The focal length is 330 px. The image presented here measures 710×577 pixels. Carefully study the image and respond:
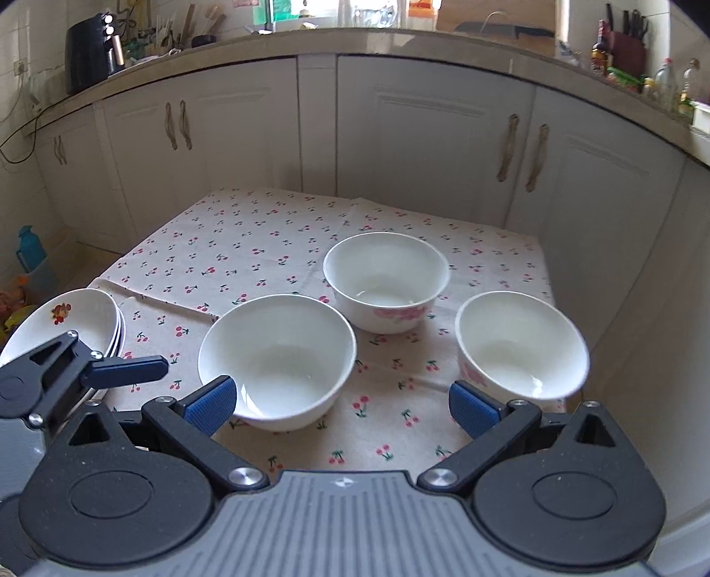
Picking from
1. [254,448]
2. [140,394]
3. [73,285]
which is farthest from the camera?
[73,285]

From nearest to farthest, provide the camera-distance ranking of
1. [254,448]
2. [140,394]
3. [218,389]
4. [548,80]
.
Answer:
1. [218,389]
2. [254,448]
3. [140,394]
4. [548,80]

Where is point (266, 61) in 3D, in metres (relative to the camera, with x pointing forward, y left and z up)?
(0.564, 0.166, 0.525)

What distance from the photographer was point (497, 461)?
0.063 metres

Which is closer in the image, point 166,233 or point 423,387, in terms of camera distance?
point 423,387

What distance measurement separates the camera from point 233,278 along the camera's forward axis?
0.370 m

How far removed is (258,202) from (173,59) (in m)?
0.504

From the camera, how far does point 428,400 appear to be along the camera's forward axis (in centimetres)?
24.8

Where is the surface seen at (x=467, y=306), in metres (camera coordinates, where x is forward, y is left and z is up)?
(0.252, -0.099, -0.003)

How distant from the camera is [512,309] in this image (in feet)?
0.864

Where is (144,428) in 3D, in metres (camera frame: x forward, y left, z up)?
(0.075, 0.055, -0.034)

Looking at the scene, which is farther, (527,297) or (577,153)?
(577,153)

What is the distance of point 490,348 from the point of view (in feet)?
0.916

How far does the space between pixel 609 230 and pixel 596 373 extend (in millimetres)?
401

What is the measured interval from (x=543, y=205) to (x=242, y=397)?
649 millimetres

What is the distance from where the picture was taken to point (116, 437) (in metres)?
0.062

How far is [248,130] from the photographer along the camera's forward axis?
0.694 meters

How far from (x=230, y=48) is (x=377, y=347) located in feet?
2.220

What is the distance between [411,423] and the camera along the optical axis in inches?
9.21

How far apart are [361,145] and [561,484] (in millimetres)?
698

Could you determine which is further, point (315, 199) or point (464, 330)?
point (315, 199)

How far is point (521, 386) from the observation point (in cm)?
25.1

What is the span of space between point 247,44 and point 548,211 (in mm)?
713
